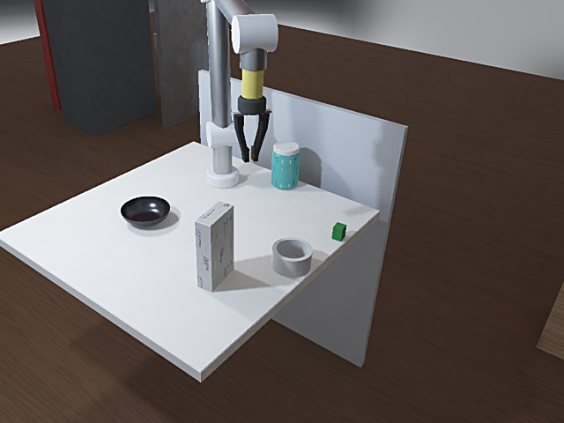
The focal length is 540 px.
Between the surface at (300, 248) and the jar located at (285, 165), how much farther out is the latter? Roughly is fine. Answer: 24 centimetres
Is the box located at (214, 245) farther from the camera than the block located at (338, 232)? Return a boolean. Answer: false
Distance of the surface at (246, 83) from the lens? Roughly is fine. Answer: 115 centimetres
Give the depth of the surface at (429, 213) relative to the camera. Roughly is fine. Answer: 280 centimetres
